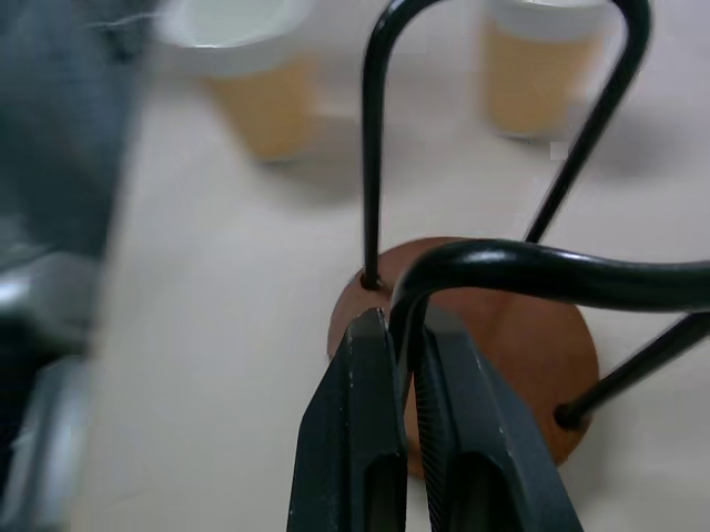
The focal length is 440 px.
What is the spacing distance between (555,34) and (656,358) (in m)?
0.18

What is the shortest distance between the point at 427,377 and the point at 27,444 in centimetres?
32.3

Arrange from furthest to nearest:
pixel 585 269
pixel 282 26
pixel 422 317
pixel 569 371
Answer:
pixel 282 26
pixel 569 371
pixel 422 317
pixel 585 269

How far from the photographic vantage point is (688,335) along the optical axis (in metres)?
0.09

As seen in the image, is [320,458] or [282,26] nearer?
[320,458]

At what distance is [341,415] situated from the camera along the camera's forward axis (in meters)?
0.07

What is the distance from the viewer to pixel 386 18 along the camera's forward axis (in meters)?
0.09

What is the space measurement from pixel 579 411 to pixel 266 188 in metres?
0.20

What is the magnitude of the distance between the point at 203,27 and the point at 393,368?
0.709ft

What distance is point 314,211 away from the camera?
0.25 m

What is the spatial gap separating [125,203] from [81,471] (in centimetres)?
15.5

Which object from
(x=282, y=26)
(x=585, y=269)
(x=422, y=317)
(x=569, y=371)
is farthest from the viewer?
(x=282, y=26)

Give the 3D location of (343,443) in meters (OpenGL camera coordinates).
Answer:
(-0.001, -0.025, -0.062)

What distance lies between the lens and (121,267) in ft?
0.81

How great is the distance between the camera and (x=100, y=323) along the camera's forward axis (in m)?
0.23

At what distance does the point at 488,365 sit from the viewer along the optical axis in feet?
0.24

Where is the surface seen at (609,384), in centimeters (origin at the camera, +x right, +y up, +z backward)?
(6.9, -3.1, -11.5)

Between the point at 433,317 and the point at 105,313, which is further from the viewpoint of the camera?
the point at 105,313

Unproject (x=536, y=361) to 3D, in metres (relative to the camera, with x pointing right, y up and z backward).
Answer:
(0.059, -0.030, -0.138)

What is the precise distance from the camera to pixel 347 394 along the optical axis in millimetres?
67

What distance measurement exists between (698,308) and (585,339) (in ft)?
0.29

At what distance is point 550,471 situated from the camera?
0.06 m

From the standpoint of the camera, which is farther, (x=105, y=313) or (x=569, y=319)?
(x=105, y=313)
